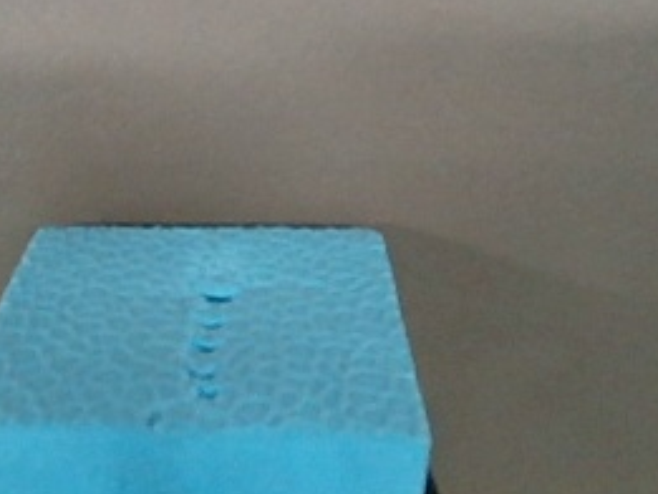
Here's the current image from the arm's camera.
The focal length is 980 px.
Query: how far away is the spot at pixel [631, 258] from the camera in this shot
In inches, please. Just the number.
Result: 7.2
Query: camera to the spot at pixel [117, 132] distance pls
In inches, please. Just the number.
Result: 6.5
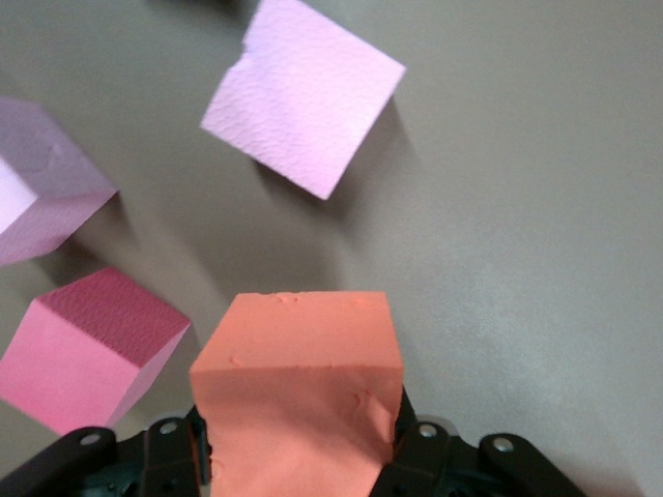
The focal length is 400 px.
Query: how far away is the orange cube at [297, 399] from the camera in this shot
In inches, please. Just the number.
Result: 4.4
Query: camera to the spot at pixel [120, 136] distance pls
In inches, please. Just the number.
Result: 8.9
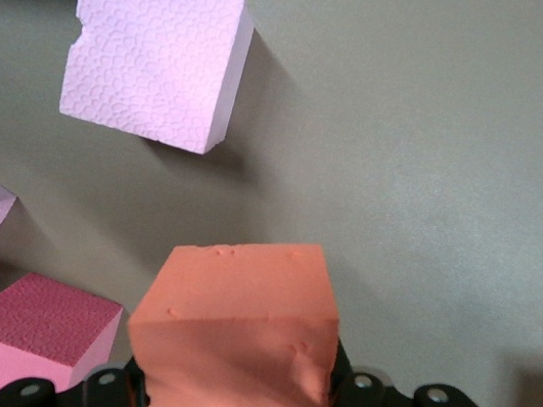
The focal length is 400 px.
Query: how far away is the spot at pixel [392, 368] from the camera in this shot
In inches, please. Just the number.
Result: 9.7
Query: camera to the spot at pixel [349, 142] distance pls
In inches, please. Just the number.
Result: 8.4
